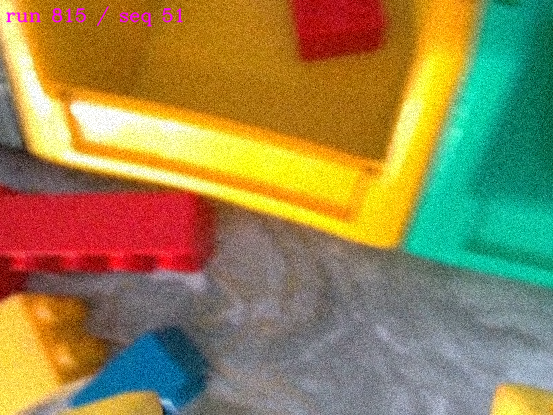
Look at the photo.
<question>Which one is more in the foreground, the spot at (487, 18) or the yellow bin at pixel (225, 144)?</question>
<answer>the spot at (487, 18)</answer>
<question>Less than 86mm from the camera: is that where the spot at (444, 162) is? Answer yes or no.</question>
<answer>no</answer>
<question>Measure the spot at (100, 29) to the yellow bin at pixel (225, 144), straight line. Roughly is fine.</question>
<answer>60mm</answer>
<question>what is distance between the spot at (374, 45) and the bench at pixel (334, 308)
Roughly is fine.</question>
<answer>97mm</answer>
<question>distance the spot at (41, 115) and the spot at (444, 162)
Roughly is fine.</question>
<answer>118mm</answer>
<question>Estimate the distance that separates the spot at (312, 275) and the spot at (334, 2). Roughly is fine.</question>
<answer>97mm</answer>
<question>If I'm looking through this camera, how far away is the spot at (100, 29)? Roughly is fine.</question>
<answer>177mm</answer>
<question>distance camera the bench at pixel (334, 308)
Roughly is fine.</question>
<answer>189mm</answer>
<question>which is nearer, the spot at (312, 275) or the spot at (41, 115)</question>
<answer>the spot at (41, 115)</answer>
